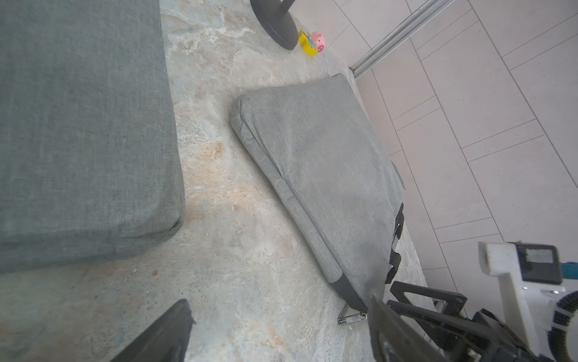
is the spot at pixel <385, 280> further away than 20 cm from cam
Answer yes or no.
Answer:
Yes.
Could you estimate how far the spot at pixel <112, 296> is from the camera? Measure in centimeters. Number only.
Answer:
12.3
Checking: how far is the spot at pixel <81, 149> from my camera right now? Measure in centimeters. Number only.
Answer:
11.0
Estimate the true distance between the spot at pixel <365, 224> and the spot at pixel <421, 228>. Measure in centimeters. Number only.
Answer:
41.0
